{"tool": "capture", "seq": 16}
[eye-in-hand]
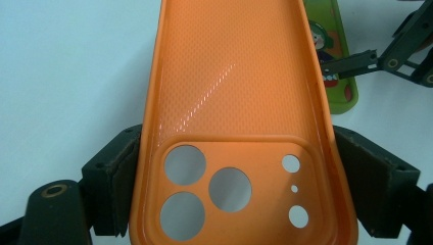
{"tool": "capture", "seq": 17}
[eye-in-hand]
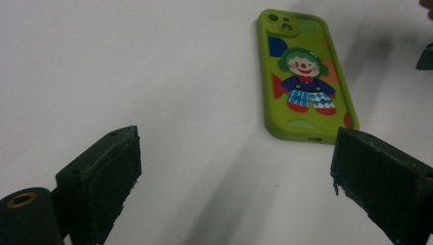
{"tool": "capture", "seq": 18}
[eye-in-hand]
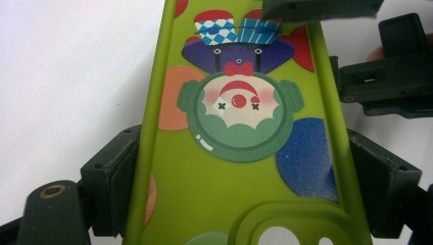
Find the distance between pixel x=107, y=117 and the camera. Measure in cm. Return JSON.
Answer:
{"answer_cm": 16.6}
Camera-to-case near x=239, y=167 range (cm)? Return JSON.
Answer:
{"answer_cm": 7.0}
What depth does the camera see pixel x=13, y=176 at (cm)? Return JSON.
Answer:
{"answer_cm": 14.9}
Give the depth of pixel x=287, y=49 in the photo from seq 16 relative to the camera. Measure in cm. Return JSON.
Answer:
{"answer_cm": 12.5}
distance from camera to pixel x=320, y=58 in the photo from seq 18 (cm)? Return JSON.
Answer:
{"answer_cm": 8.4}
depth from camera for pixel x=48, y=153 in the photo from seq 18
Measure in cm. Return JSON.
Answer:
{"answer_cm": 15.5}
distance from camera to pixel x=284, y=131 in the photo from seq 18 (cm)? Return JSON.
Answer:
{"answer_cm": 7.5}
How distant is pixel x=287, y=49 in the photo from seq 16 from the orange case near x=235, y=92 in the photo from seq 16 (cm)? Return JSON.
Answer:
{"answer_cm": 4.7}
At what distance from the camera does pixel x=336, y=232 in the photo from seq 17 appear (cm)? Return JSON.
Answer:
{"answer_cm": 14.9}
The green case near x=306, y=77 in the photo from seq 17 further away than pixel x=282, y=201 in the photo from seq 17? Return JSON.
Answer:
{"answer": true}
